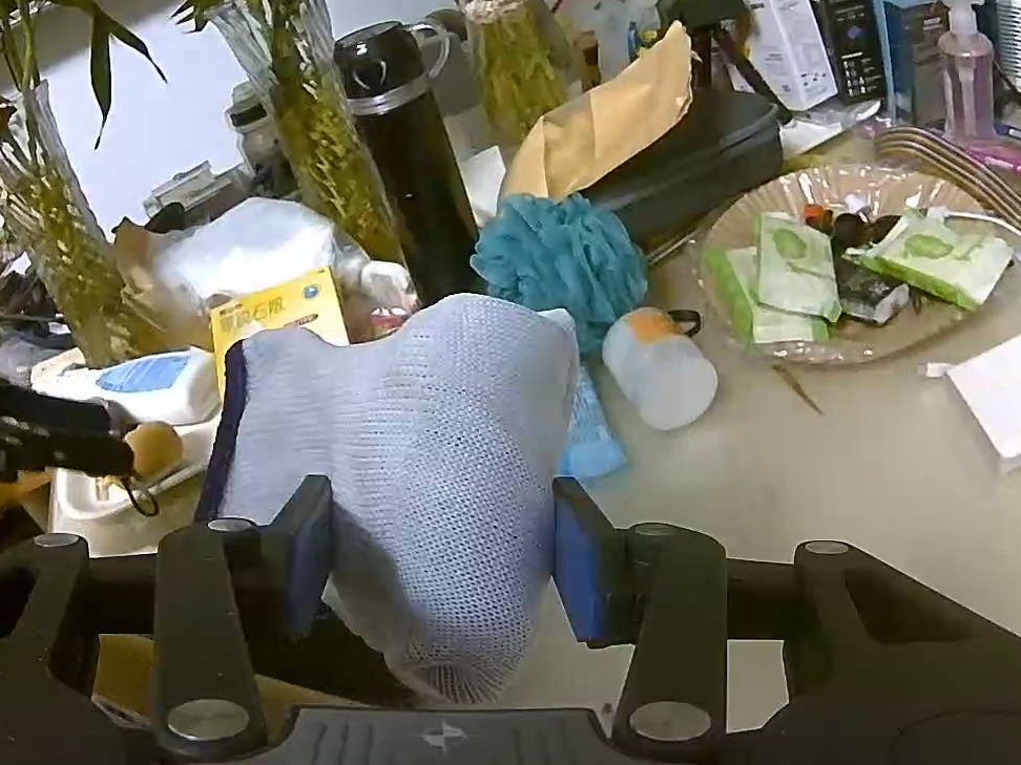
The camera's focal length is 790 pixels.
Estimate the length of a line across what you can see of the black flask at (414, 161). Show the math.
Actual size ≈ 5.7 cm
Opposite edges: (378, 173), (452, 150)
Size in pixels = √((452 − 378)² + (173 − 150)²) = 77 px
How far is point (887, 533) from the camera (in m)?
0.347
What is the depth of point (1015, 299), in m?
0.419
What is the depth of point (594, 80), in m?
0.870
